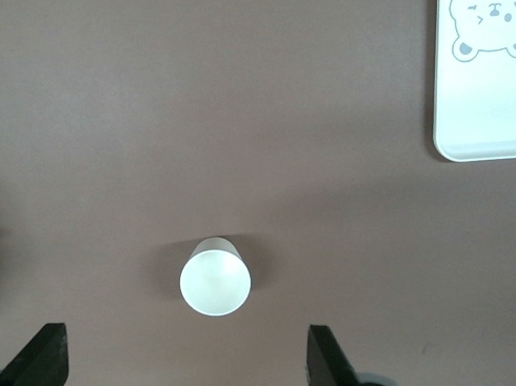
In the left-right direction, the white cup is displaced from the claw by 1.2 centimetres to the right.
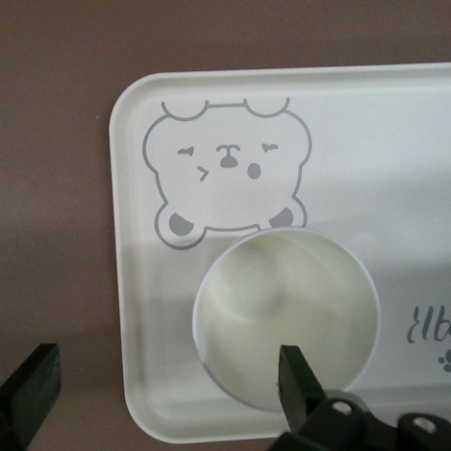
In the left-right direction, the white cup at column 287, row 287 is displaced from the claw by 6.9 centimetres to the right.
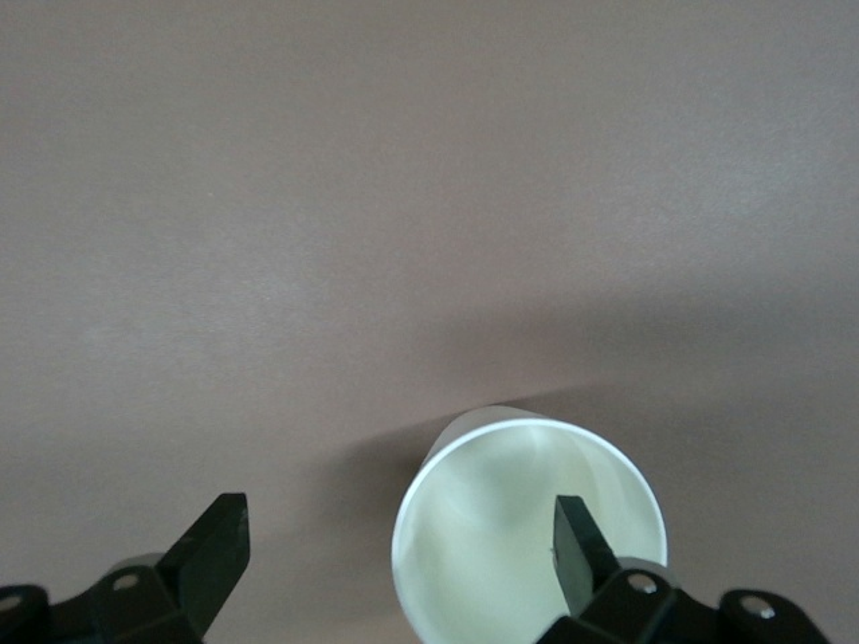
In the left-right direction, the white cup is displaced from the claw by 2.6 centimetres to the right.
